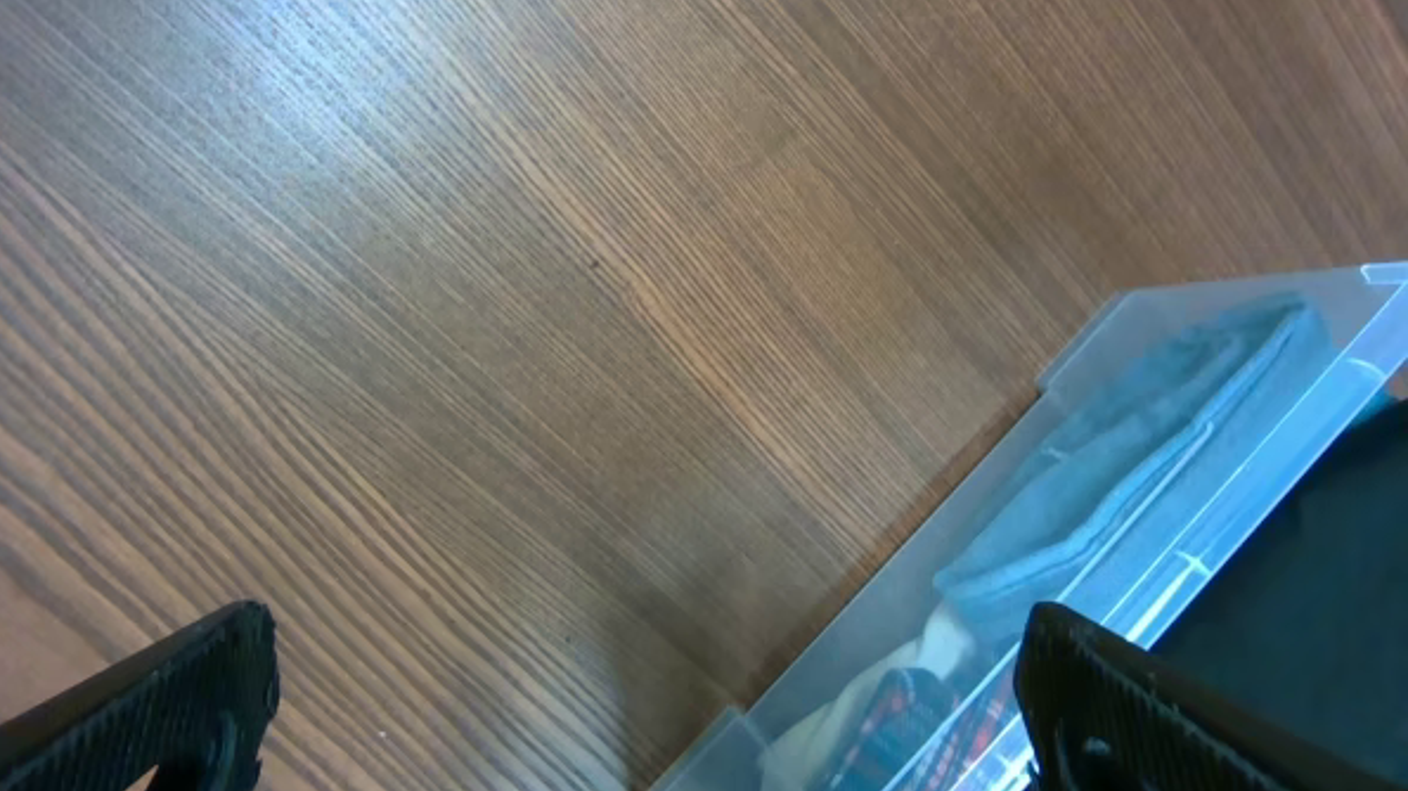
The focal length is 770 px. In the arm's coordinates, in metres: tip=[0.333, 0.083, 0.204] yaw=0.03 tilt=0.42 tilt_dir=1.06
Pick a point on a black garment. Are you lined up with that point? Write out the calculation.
Black garment: pixel (1290, 635)
Spot straight below the gripper: (527, 400)
Error right in the image ≈ 0.249 m
Error up in the image ≈ -0.071 m
Image right, in the arm's axes = (cos(yaw), sin(yaw)) = (cos(0.03), sin(0.03)) = (1.000, 0.030)
Image up, in the arm's axes = (-sin(yaw), cos(yaw)) = (-0.030, 1.000)
Move = error right × image right + error up × image up = 0.249 × (1.000, 0.030) + (-0.071) × (-0.030, 1.000) = (0.251, -0.064) m
Goal = tip + move = (0.333, 0.083) + (0.251, -0.064) = (0.584, 0.019) m
Length of the move = √(0.251² + (-0.064)²) = 0.259 m
Lined up (within 0.02 m)? 0.259 ≥ 0.02, so no
